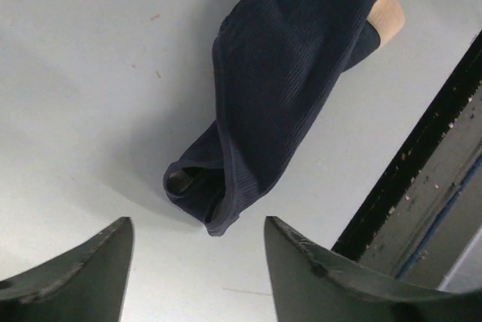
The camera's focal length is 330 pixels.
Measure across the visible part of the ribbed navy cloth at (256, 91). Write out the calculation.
True size ~ 8.2 cm
Edges: (213, 60), (308, 129)
Apparent size = sqrt((308 - 213)**2 + (129 - 60)**2) = 117 px
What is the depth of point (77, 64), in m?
0.215
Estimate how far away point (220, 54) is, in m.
0.227
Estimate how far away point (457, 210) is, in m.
0.342
